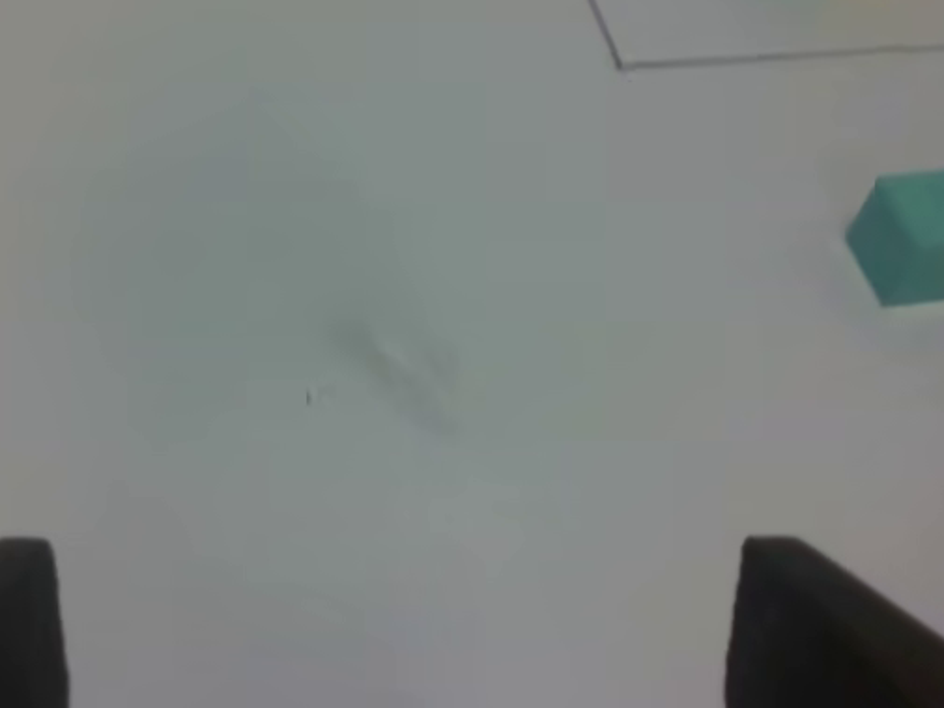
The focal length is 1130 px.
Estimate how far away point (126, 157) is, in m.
0.513
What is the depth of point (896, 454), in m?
0.431
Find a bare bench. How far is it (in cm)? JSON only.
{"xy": [238, 217], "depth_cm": 49.3}
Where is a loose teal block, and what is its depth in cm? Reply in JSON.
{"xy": [913, 236], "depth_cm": 45.4}
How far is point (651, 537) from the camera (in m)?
0.406
